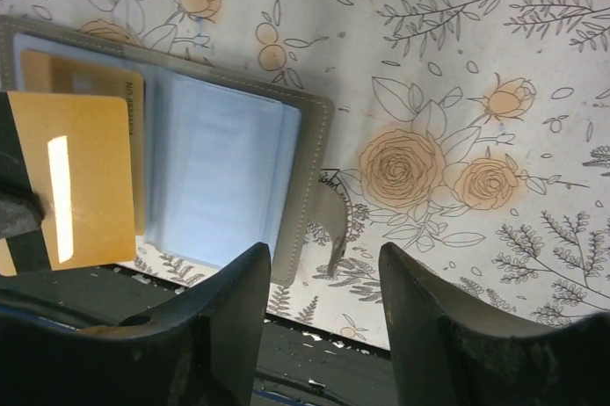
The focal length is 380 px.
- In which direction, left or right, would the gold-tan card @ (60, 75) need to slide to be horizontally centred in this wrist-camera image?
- Right
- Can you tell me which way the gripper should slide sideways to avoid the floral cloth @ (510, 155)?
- Left
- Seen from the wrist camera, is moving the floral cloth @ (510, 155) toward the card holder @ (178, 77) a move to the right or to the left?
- Left
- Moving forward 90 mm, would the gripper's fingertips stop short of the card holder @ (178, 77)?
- No
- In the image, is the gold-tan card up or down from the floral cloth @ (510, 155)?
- Up
